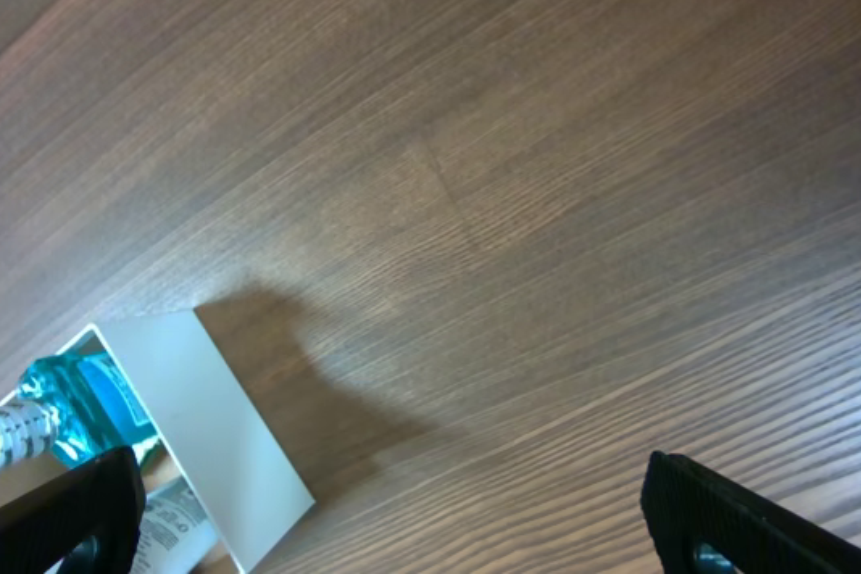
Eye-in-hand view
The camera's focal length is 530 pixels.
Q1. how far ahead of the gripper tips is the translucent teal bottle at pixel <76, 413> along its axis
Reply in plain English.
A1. The translucent teal bottle at pixel <76, 413> is 17.1 cm ahead.

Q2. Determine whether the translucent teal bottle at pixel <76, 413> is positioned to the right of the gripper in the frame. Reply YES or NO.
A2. NO

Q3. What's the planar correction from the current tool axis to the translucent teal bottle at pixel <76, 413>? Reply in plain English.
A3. To center the translucent teal bottle at pixel <76, 413> on the tool axis, the gripper moves 19.5 cm to the left and 12.5 cm down.

